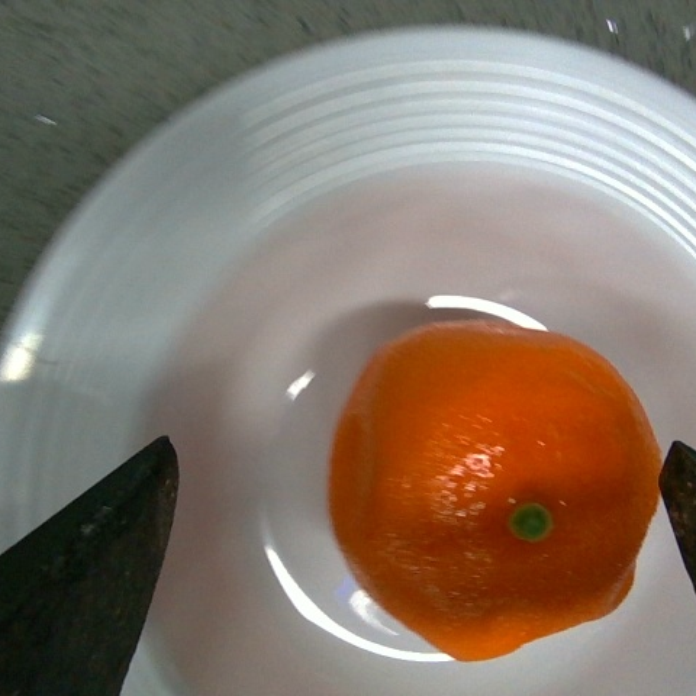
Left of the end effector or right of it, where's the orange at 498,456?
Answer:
right
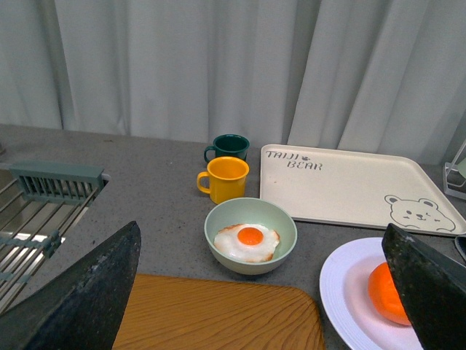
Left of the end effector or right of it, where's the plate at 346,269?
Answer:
right
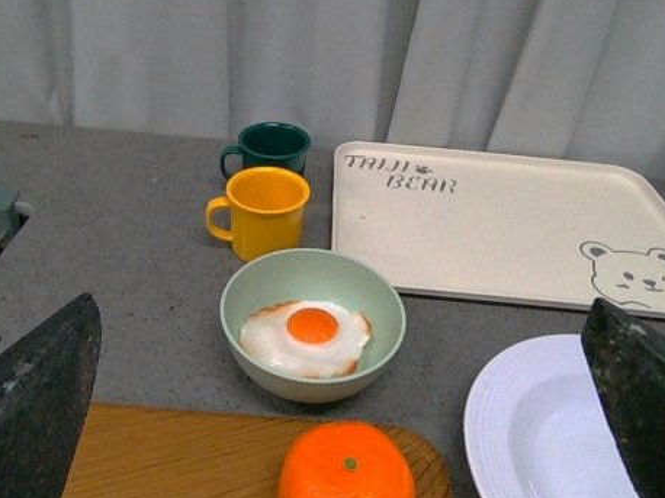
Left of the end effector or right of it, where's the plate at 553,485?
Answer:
right
